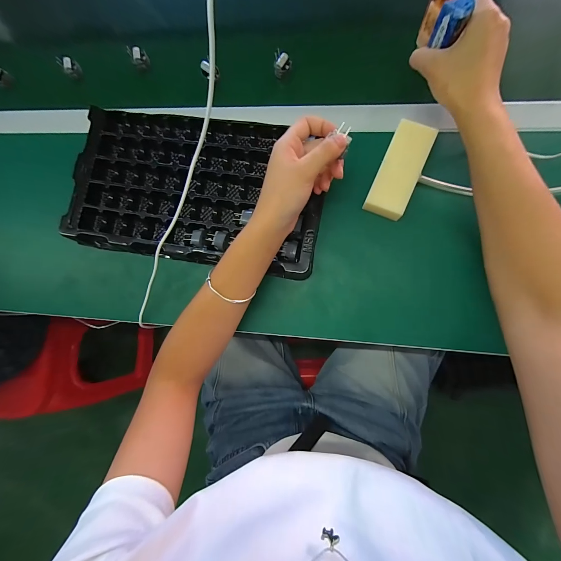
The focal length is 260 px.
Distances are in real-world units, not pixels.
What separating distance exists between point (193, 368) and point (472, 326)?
0.33 meters

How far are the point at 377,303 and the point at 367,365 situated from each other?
20.8 cm

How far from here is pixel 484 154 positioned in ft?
0.92

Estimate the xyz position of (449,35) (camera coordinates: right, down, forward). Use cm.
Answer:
(19.2, -27.7, 29.8)

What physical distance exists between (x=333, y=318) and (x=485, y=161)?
24.4 cm

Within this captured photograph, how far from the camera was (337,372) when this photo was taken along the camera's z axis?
52.4 centimetres

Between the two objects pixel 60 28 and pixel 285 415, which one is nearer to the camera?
pixel 285 415

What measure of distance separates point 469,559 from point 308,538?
116mm

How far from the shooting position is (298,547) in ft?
0.70

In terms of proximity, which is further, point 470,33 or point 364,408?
point 364,408

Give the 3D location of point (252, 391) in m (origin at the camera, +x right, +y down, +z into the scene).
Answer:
(-0.051, 0.204, 0.484)

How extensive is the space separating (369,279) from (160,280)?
0.958 ft

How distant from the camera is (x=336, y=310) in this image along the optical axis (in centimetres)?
35.6

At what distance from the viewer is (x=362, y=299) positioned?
35.1cm

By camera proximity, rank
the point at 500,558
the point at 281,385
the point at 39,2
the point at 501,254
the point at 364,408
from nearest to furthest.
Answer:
the point at 500,558
the point at 501,254
the point at 364,408
the point at 281,385
the point at 39,2

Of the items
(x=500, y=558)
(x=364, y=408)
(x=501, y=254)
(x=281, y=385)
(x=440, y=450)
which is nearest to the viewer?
(x=500, y=558)

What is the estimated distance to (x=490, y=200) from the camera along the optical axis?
0.28m

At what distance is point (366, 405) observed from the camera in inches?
18.26

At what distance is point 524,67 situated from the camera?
2.050ft

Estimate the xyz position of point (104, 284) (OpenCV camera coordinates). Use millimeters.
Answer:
(-268, 6, 399)

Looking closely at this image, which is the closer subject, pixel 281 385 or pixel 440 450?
pixel 281 385

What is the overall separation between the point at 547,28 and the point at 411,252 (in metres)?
0.68

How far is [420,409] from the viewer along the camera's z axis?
0.49m
